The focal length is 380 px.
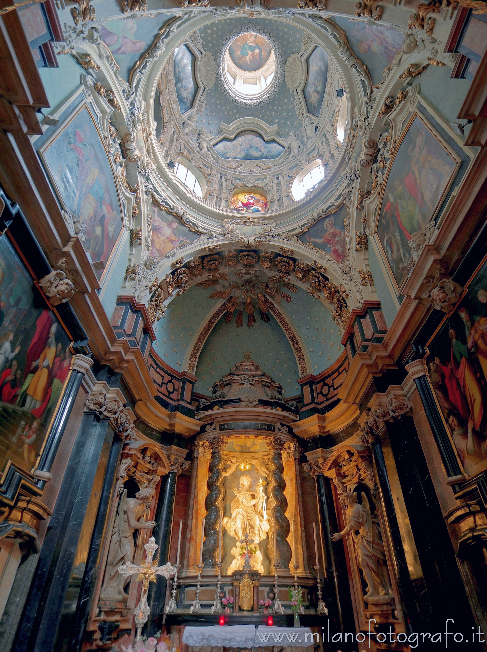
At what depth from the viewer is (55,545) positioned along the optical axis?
6.25m

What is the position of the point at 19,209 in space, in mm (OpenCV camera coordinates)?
(-3201, -1660, 5418)

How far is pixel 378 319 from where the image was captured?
9594 millimetres

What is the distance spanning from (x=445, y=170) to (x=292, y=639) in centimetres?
935

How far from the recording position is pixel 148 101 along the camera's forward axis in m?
10.7

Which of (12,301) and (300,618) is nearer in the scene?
(12,301)

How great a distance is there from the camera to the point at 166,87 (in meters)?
13.1

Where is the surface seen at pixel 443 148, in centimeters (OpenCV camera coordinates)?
(352, -313, 670)

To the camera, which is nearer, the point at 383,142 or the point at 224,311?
the point at 383,142

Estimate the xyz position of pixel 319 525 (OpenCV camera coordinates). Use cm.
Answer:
(206, 541, 1027)

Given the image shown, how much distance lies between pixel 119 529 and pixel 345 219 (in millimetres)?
10236

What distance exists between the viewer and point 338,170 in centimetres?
1201

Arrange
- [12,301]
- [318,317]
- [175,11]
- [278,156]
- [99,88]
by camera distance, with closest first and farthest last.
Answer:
1. [12,301]
2. [175,11]
3. [99,88]
4. [318,317]
5. [278,156]

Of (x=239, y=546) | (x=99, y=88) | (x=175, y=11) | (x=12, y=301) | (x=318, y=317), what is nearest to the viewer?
(x=12, y=301)

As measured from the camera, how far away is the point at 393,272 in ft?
29.5

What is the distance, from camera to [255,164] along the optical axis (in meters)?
16.0

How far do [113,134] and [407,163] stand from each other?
271 inches

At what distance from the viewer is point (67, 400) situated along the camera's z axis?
22.4 ft

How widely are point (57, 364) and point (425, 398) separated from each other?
6610mm

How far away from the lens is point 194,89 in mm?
15172

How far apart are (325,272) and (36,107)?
8635 millimetres

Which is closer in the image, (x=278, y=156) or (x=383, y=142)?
(x=383, y=142)

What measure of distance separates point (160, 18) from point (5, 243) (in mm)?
7479
